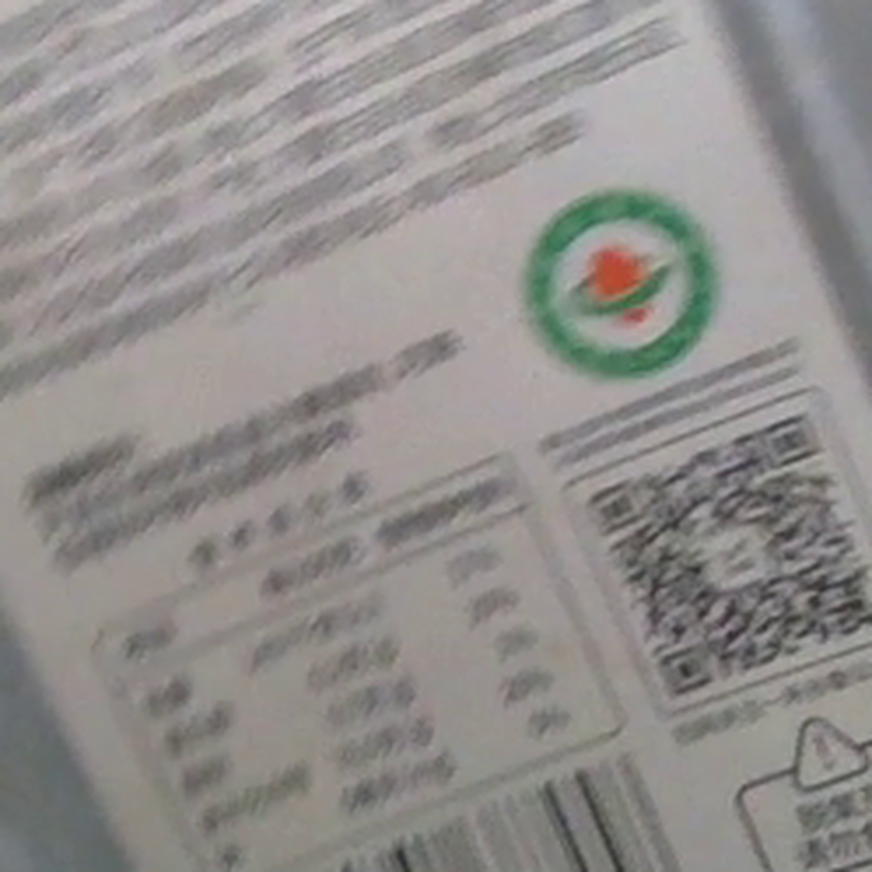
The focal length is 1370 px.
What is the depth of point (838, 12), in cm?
13.8
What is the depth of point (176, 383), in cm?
14.6
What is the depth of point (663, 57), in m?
0.140
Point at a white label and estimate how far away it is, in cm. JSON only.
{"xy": [330, 253], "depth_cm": 14.4}
